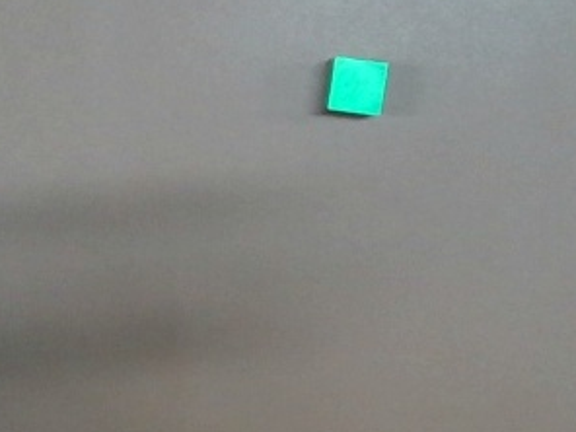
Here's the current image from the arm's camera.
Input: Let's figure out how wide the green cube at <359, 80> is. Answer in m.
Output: about 0.038 m
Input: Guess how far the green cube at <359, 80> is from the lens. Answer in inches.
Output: about 19.6 in
